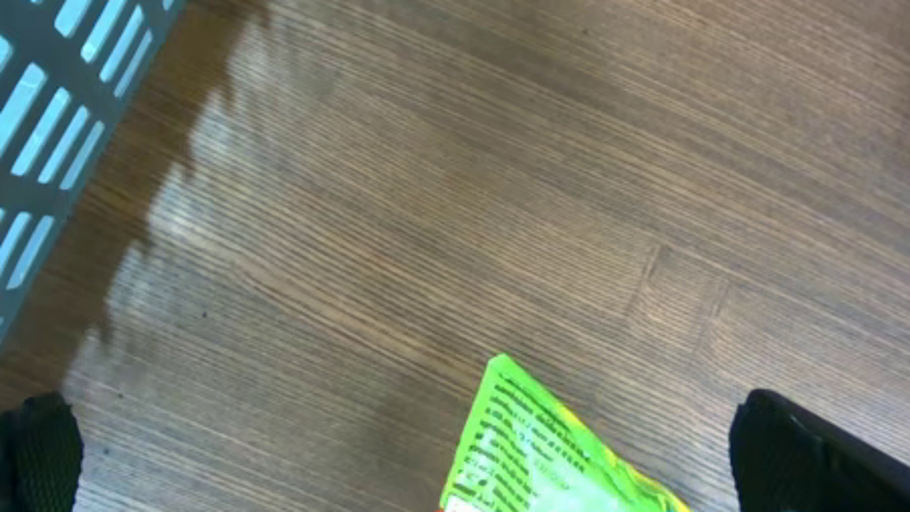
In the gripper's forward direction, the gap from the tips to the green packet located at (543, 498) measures 10.3 centimeters.
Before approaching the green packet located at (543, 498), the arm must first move 5.2 centimeters to the right and 14.2 centimeters down.
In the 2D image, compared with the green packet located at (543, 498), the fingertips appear higher.
